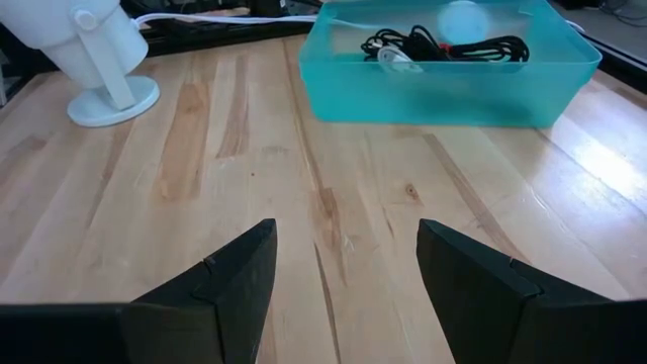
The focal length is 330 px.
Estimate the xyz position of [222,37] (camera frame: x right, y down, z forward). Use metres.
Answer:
(-0.148, -0.216, 0.493)

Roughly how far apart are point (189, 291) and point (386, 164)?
23.8 cm

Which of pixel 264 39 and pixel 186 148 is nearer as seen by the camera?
pixel 186 148

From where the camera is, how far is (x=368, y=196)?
0.846 feet

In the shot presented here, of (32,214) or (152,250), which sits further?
(32,214)

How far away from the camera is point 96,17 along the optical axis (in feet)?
0.990

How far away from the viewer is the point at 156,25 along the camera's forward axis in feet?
1.555

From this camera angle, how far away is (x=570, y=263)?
20.6 cm

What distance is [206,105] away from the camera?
1.237 feet

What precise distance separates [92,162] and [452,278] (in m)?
0.349

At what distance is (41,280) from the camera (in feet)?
0.740

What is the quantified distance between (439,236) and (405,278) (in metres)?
0.127

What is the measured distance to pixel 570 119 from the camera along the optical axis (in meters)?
0.307

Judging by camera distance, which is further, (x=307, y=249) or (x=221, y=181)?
(x=221, y=181)

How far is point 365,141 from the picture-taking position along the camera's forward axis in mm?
307

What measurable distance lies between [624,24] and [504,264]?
322.0 cm

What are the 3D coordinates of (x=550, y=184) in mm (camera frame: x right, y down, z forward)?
(176, 2, 253)

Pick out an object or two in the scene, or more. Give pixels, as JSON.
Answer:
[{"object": "bin", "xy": [455, 61]}]
